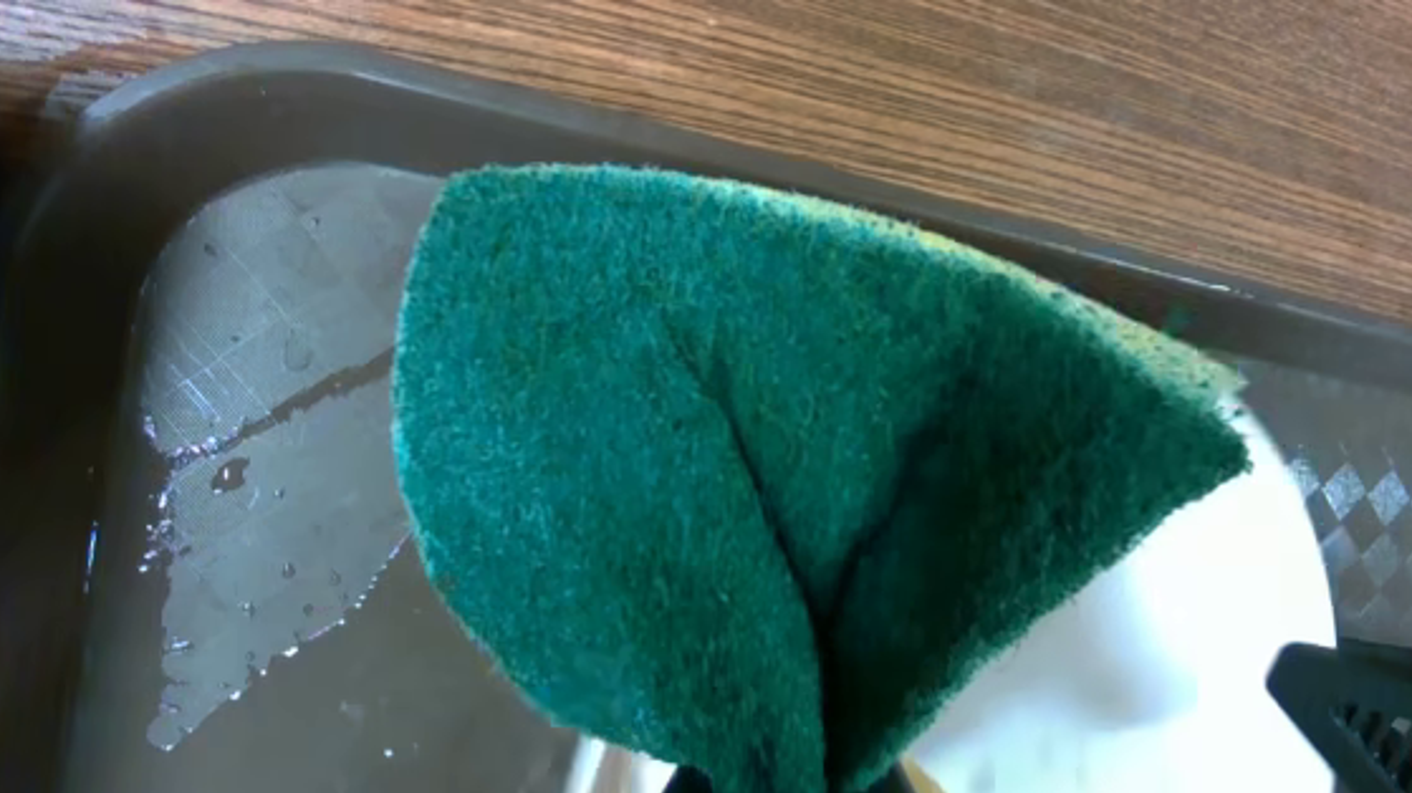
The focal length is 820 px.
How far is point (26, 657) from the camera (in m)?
0.132
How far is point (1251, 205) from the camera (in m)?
0.216
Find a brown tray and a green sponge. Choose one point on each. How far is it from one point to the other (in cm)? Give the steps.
Brown tray: pixel (190, 175), depth ≈ 13.6 cm
Green sponge: pixel (789, 443), depth ≈ 7.5 cm
Difference in the image plane ≈ 11.1 cm
Depth difference = 13.6 − 7.5 = 6.1 cm
Distance = √(difference in the image plane² + depth difference²) = √(11.1² + 6.1²) = 12.7 cm
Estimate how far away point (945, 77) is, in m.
0.187
